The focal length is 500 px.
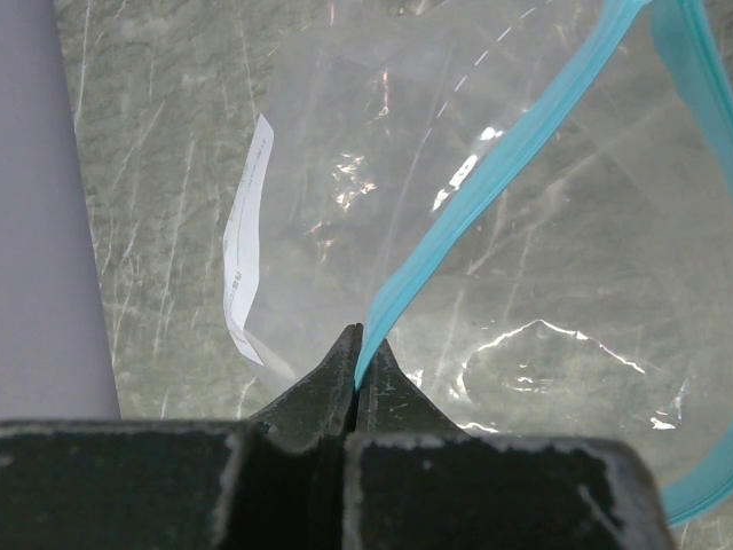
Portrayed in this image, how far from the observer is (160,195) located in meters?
0.402

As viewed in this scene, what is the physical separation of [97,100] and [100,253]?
13.0cm

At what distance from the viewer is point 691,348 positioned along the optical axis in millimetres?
257

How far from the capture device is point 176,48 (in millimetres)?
369

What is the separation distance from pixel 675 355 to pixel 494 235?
4.68 inches

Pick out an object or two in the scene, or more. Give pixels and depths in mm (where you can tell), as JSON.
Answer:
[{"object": "teal zipper", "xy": [475, 195]}, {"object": "zip-top bag", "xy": [544, 287], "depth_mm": 286}]

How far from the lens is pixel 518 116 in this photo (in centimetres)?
27.6

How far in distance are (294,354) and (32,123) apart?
29.8cm

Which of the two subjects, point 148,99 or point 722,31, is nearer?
point 722,31

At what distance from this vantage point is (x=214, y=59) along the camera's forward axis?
1.168ft

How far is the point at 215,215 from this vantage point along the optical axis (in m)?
0.382

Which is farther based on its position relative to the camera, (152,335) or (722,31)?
(152,335)

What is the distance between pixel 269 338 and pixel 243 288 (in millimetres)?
43

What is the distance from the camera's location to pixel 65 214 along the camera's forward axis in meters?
0.445

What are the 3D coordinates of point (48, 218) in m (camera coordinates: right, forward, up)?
(-0.275, 0.437, 0.049)

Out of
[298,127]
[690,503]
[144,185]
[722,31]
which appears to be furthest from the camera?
[144,185]

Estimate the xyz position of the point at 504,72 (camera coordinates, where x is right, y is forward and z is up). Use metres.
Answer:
(0.077, 0.274, 0.113)

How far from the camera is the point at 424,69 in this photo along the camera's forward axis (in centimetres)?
29.1
